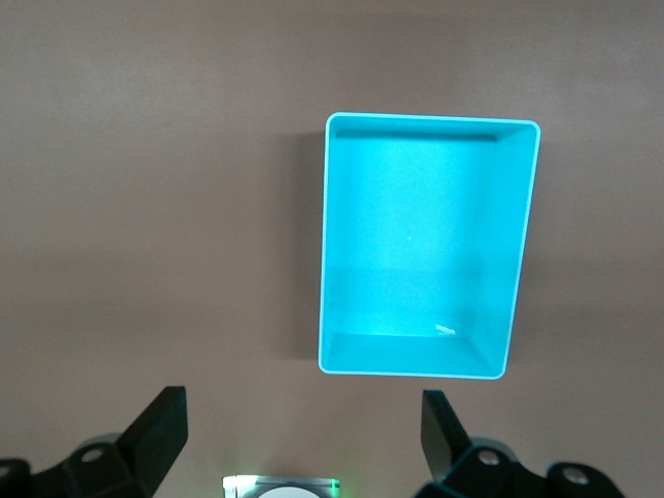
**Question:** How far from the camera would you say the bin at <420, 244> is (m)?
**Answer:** 0.588

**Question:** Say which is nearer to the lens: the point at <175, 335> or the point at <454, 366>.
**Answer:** point at <454, 366>

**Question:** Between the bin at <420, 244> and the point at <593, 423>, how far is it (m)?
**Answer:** 0.421

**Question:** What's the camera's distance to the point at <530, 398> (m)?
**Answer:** 0.640

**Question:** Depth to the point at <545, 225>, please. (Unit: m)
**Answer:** 0.582

